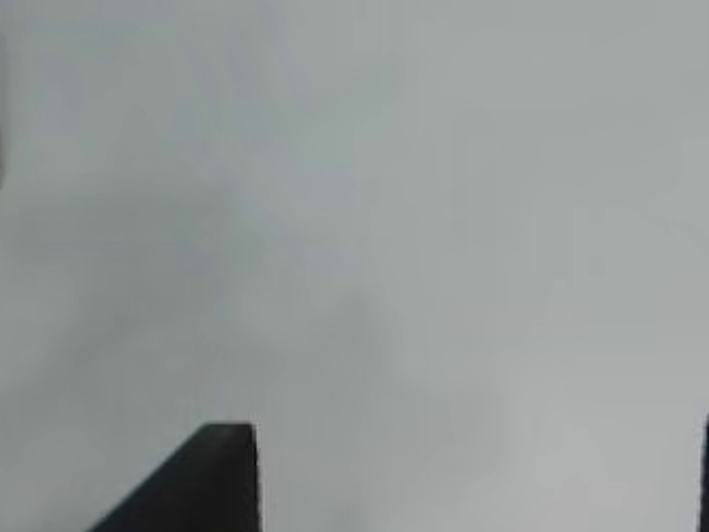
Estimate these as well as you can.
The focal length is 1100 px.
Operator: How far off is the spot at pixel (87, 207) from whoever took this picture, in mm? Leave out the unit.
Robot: 429
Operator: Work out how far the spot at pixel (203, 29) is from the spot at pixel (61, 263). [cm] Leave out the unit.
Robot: 13.3
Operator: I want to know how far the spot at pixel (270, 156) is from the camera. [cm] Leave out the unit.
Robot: 43.5
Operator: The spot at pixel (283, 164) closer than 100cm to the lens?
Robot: yes
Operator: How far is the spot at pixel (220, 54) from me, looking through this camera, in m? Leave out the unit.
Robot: 0.477
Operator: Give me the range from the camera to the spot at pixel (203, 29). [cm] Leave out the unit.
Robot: 48.8
